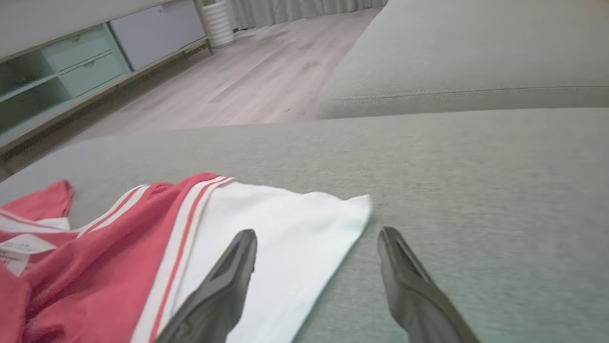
the label near (20,248) z distance from camera (centimeters) = 20
the low cabinet near (71,60) camera range (centimeters) = 183
excess range of the surface at (193,19) relative to the surface at (559,176) (centimeters) = 254
relative depth the surface at (402,196) wrt the surface at (226,296) (centimeters) = 12
the surface at (125,170) vs the surface at (270,62) nearer camera = surface at (125,170)
